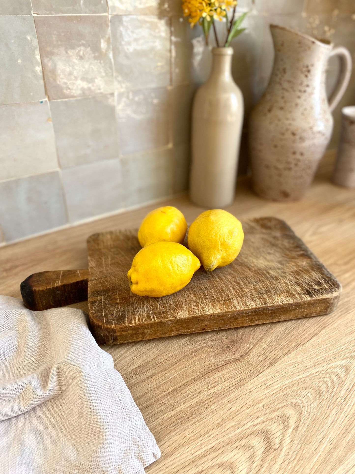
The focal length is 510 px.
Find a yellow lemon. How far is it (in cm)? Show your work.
Pixel: (162, 269)
Opposite edges: (129, 281), (196, 257)
Size in the image = √((196 − 129)² + (281 − 257)²) = 71 px
True size ≈ 8.1 cm
Distance from the camera = focal length × true size / size in the image = 510 × 8.1 / 71 = 58.2 cm
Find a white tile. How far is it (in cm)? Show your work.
Pixel: (75, 55)
Opposite edges: (63, 15), (88, 95)
Size in the image = √((88 − 63)² + (95 − 15)²) = 84 px
True size ≈ 11.5 cm
Distance from the camera = focal length × true size / size in the image = 510 × 11.5 / 84 = 69.8 cm
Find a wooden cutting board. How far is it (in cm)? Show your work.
Pixel: (203, 300)
Opposite edges: (23, 298), (333, 279)
Size in the image = √((333 − 23)² + (298 − 279)²) = 311 px
True size ≈ 38.1 cm
Distance from the camera = focal length × true size / size in the image = 510 × 38.1 / 311 = 62.5 cm
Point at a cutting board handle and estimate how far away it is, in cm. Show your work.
Pixel: (54, 288)
Opposite edges: (21, 295), (87, 282)
Size in the image = √((87 − 21)² + (295 − 282)²) = 67 px
True size ≈ 8.2 cm
Distance from the camera = focal length × true size / size in the image = 510 × 8.2 / 67 = 62.4 cm
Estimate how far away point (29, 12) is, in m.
0.647
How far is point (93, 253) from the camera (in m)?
0.684
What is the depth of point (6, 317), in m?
0.581
